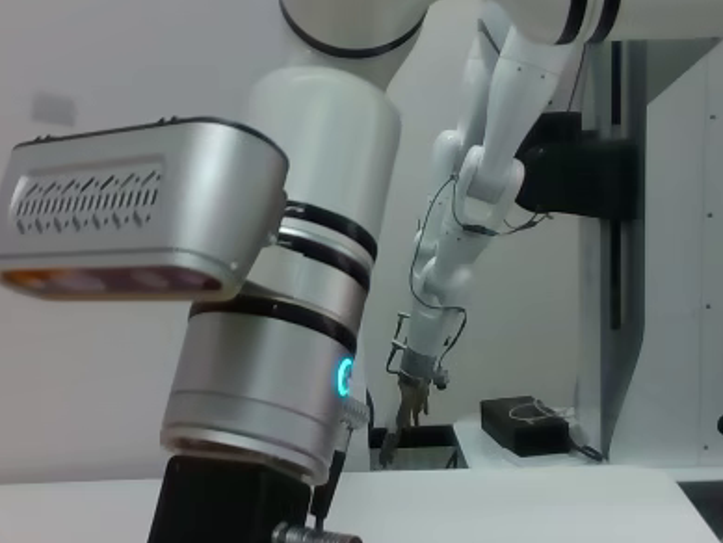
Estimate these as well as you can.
the point at x=43, y=497 distance from lens (inches): 30.0
depth at the point at x=30, y=510 (inches): 29.2
the point at x=638, y=521 → the point at x=39, y=317 length (inches): 16.5
